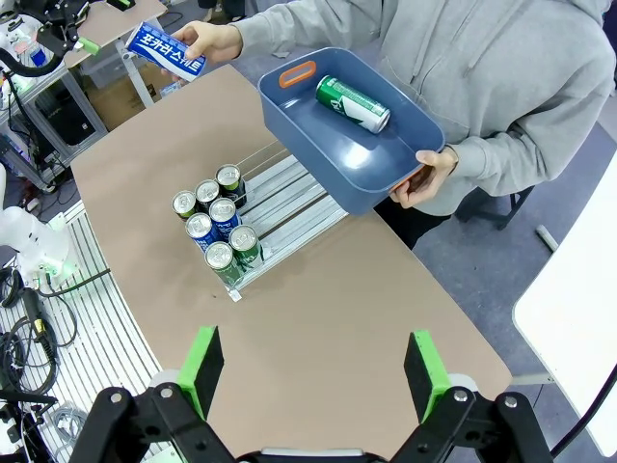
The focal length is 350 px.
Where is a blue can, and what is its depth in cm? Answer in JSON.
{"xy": [224, 214], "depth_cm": 64.1}
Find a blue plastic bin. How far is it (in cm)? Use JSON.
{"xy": [359, 164], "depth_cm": 59.3}
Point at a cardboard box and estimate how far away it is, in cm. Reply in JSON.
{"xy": [117, 101], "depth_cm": 179.5}
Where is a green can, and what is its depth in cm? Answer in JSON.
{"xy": [364, 111], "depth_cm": 56.9}
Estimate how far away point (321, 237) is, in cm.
77.6
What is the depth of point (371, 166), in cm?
59.2
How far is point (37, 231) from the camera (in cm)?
75.7
